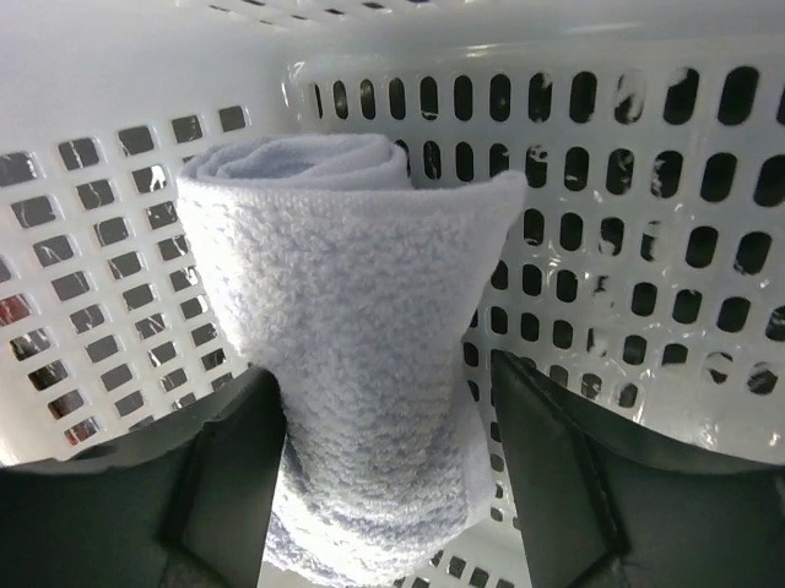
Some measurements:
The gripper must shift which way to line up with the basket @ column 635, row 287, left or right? right
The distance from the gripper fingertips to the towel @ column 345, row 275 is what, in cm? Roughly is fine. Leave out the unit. 5
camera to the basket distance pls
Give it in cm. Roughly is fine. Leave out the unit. 13
